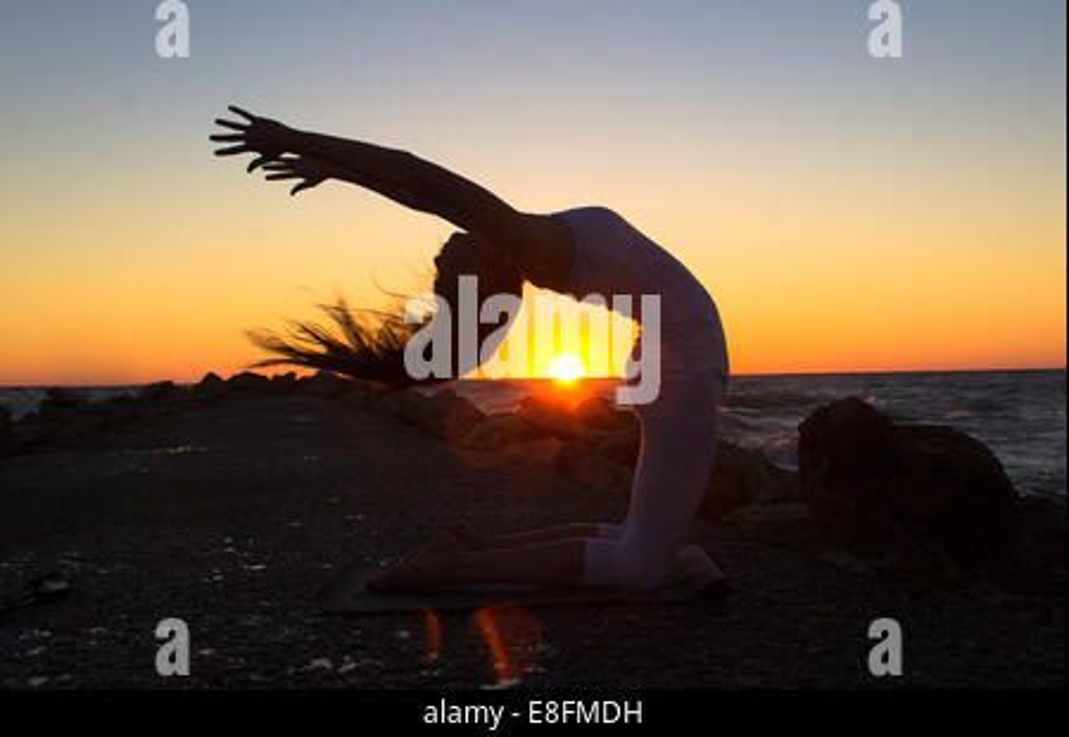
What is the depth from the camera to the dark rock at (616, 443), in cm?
575.0
